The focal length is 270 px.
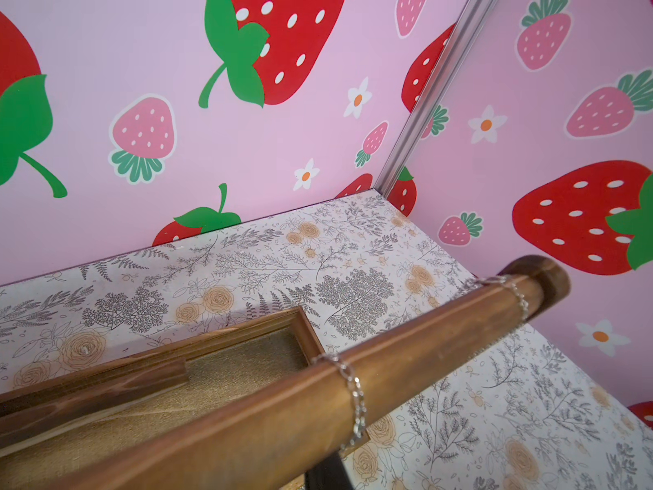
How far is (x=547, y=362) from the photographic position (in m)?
0.460

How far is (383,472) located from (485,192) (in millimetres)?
497

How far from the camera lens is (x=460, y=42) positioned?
1.725 ft

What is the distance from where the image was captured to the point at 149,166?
12.04 inches

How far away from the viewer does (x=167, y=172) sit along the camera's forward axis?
32.6 centimetres

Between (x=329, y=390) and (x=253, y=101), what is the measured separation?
0.367 m

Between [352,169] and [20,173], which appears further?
[352,169]

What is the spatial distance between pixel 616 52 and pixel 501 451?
0.507m

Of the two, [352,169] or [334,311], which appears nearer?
[334,311]

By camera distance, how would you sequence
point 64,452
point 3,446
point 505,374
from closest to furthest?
point 3,446, point 64,452, point 505,374

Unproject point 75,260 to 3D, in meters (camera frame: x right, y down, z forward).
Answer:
(-0.311, 0.017, 0.303)

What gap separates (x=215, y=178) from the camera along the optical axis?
1.238ft

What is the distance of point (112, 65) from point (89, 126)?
0.194 feet

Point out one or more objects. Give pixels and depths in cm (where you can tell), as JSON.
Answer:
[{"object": "top bar", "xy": [250, 403], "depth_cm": 5.2}, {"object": "silver necklace", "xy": [360, 415]}]

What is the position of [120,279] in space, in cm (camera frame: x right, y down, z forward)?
(-25.2, 3.9, 30.5)

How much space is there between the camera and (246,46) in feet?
0.997

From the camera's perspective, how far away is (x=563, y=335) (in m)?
0.547

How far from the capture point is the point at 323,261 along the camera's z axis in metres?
0.443
